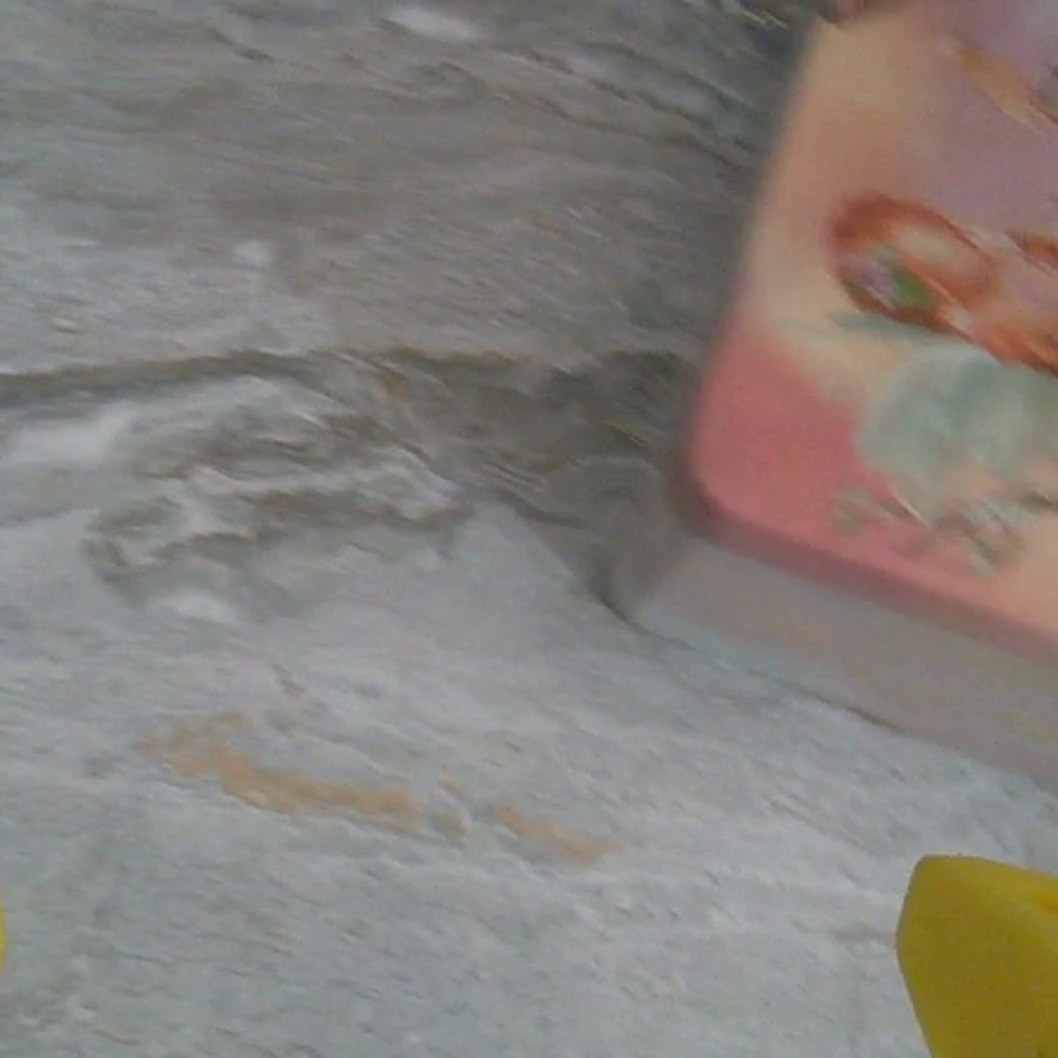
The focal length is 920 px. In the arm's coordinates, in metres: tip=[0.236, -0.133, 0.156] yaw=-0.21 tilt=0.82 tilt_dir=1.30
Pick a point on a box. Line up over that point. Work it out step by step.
Box: pixel (951, 375)
Where the gripper would land: (411, 917)
Error right in the picture: about 0.106 m
Error up in the picture: about 0.102 m
Picture right, in the arm's axes = (cos(yaw), sin(yaw)) = (cos(-0.21), sin(-0.21)) = (0.978, -0.208)
Picture up, in the arm's axes = (-sin(yaw), cos(yaw)) = (0.208, 0.978)
Move = error right * picture right + error up * picture up = 0.106 * (0.978, -0.208) + 0.102 * (0.208, 0.978) = (0.125, 0.078) m
New position = tip + move = (0.236, -0.133) + (0.125, 0.078) = (0.361, -0.055) m
Distance to move = sqrt(0.125^2 + 0.078^2) = 0.147 m
Already lined up (within 0.02 m)? 0.147 >= 0.02, so no
